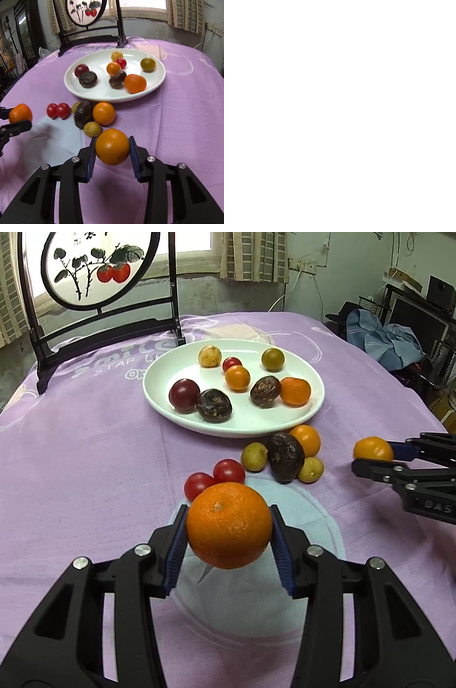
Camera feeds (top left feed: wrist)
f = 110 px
Prompt: Depth to the yellow-green fruit at column 92, row 129, please. Report lengths in cm.
Response: roughly 15.3 cm

Prompt: Depth to the spot at pixel column 119, row 117, please. Report lengths in cm.
Response: roughly 18.5 cm

Prompt: Depth to the dark wrinkled fruit at column 84, row 114, please. Report lengths in cm.
Response: roughly 15.8 cm

Prompt: Depth to the smoother orange at column 112, row 147, please. Report lengths in cm.
Response: roughly 9.6 cm

Prompt: Depth to the spot at pixel column 77, row 170, please. Report lengths in cm.
Response: roughly 6.8 cm

Prompt: Depth to the spot at pixel column 50, row 55, please. Report lengths in cm.
Response: roughly 50.2 cm

